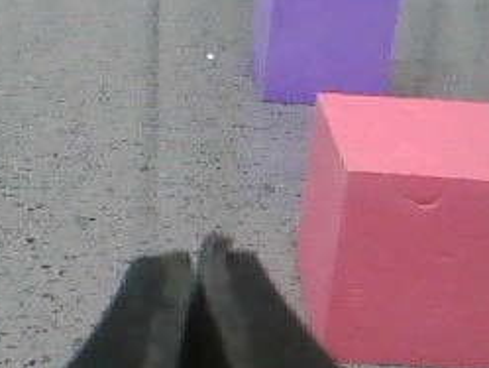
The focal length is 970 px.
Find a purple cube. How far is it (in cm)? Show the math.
Location: (328, 10)
Edge pixels: (253, 27), (394, 35)
Size in pixels = sqrt((394 - 253)^2 + (35 - 27)^2) = 141 px
Actual size ≈ 6.9 cm
Depth = focal length * actual size / size in pixels = 970 * 6.9 / 141 = 47.5 cm
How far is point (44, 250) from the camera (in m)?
0.32
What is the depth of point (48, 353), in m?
0.27
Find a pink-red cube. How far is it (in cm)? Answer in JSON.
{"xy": [433, 197], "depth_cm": 26.2}
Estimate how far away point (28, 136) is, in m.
0.41
